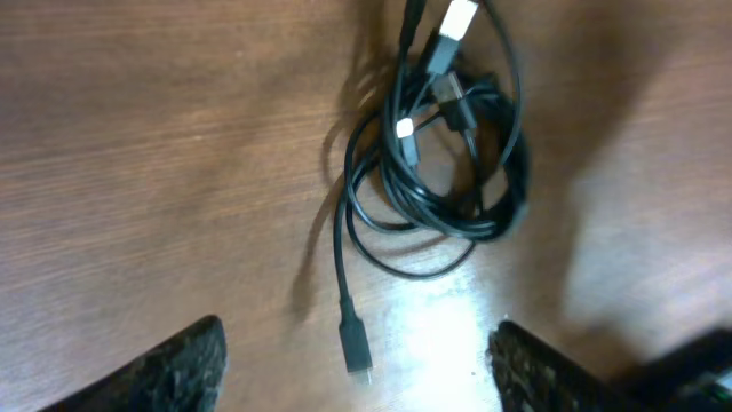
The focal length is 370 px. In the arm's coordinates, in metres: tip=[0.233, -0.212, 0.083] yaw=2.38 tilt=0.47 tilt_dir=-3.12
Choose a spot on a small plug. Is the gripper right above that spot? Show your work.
Small plug: at (355, 341)
Where the gripper would land: (298, 249)
Error right in the image ~ 0.030 m
Error up in the image ~ -0.053 m
Image right, in the arm's axes = (cos(yaw), sin(yaw)) = (cos(2.38), sin(2.38)) = (-0.724, 0.690)
Image up, in the arm's axes = (-sin(yaw), cos(yaw)) = (-0.690, -0.724)
Move = error right * image right + error up * image up = 0.030 * (-0.724, 0.690) + (-0.053) * (-0.690, -0.724) = (0.015, 0.059) m
Goal = tip + move = (0.233, -0.212) + (0.015, 0.059) = (0.248, -0.153) m
Length of the move = sqrt(0.015**2 + 0.059**2) = 0.061 m
Lined up (within 0.02 m)? 0.061 >= 0.02, so no
